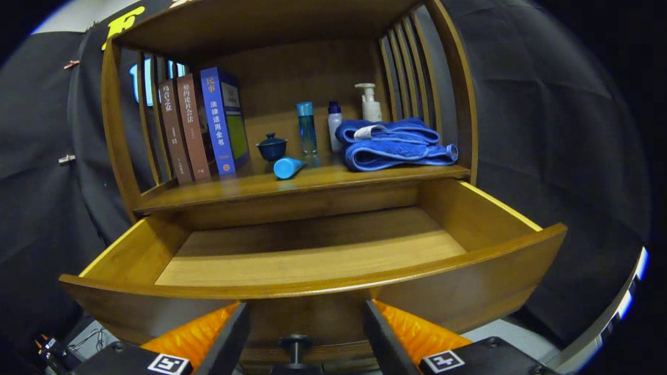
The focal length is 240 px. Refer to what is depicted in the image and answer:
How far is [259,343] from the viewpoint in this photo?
13.6cm

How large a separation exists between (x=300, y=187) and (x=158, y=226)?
0.857ft

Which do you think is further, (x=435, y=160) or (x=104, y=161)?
(x=104, y=161)

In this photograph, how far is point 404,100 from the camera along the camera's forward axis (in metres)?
0.511

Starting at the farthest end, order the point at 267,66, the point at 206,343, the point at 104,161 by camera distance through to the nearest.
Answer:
1. the point at 104,161
2. the point at 267,66
3. the point at 206,343

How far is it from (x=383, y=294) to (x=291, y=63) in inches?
25.41

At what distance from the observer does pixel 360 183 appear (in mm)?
316

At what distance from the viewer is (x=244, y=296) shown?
0.125 meters

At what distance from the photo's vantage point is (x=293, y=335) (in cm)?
13.6

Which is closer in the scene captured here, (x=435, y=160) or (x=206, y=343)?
(x=206, y=343)

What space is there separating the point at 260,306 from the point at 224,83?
0.508 metres

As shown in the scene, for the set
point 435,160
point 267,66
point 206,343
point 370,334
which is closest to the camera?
point 206,343

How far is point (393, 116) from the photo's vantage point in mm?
585

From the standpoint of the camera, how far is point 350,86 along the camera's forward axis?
601mm

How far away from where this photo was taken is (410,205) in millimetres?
483

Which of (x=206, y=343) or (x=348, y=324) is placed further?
(x=348, y=324)

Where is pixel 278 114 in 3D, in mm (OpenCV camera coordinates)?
(-139, -226, 603)

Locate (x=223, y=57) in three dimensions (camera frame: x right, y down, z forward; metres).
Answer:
(-0.287, -0.428, 0.524)

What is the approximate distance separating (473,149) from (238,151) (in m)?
0.469

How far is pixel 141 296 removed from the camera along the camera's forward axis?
117mm

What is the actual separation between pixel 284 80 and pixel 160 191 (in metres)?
0.441

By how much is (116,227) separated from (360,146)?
136.6 centimetres

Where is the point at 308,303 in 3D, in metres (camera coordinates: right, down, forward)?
(-0.014, 0.081, 0.129)
